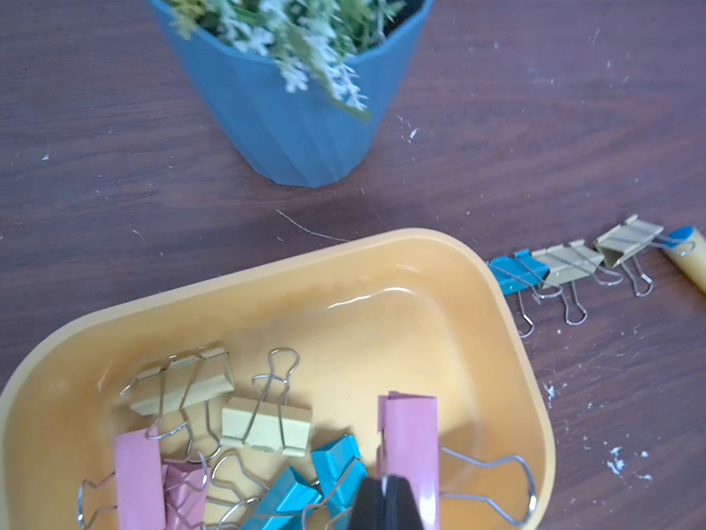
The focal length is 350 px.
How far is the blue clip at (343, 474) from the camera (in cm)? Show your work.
Actual size ≈ 2.8 cm
Opposite edges: (319, 482), (365, 468)
Apparent size = √((365 − 319)² + (482 − 468)²) = 48 px
Depth = focal length × actual size ÷ apparent size = 350 × 2.8 ÷ 48 = 20.4 cm
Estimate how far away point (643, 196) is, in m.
0.32
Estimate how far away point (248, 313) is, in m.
0.21
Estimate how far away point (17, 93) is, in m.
0.23
